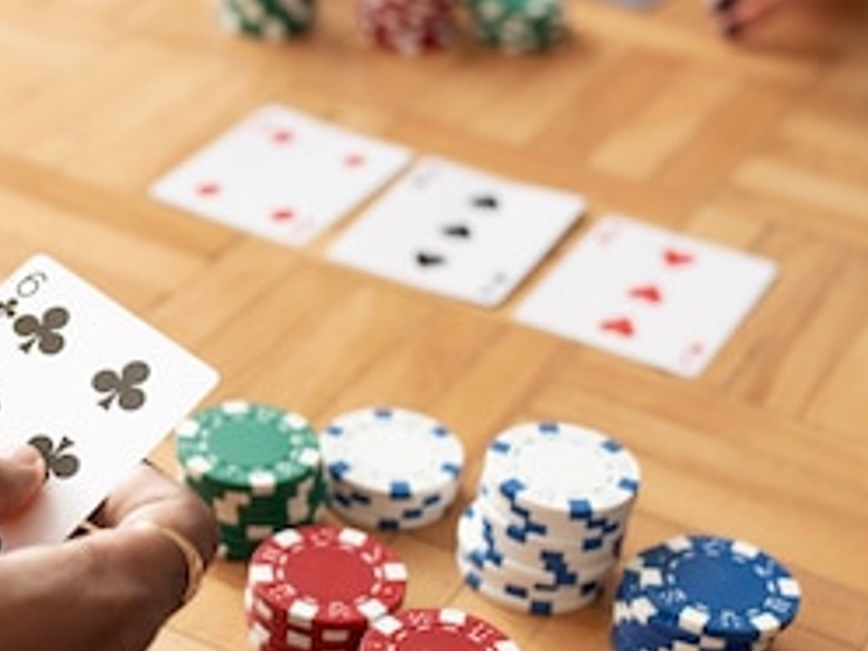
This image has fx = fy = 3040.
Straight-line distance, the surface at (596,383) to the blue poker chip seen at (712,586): 10.3 cm.
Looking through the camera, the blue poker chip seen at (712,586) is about 66.3 cm away.
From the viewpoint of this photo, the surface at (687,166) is 85.9 cm away.
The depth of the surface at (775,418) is 74.5 cm.
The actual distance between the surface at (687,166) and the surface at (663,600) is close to 23.3 cm.
